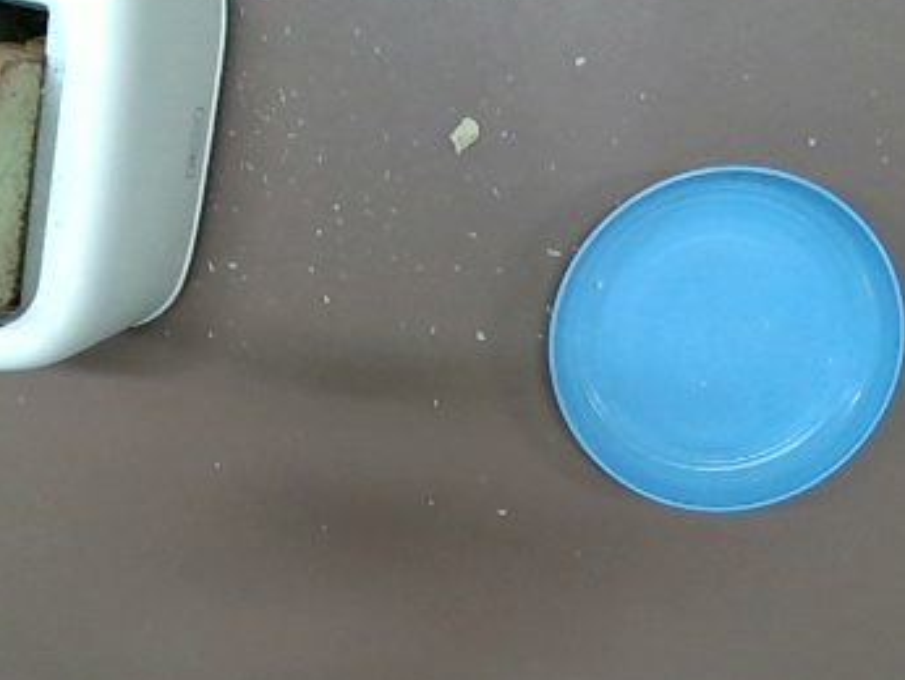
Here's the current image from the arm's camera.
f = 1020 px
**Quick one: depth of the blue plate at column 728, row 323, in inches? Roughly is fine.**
around 23 in

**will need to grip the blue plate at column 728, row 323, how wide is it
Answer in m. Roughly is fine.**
around 0.20 m

